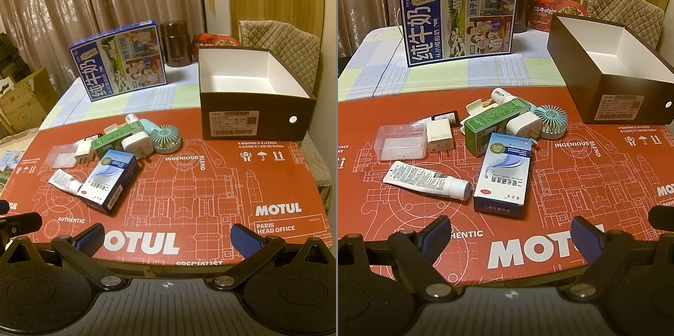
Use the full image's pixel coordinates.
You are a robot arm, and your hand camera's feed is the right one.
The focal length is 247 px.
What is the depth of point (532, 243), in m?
0.306
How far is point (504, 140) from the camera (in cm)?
36.5
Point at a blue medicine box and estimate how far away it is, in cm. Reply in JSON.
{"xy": [503, 176], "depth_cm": 32.3}
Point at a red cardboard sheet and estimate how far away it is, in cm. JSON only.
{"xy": [601, 181], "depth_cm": 38.2}
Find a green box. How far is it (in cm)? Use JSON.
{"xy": [497, 120], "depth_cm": 37.2}
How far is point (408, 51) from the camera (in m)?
0.518
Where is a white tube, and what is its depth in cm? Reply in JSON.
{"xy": [428, 180], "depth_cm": 33.6}
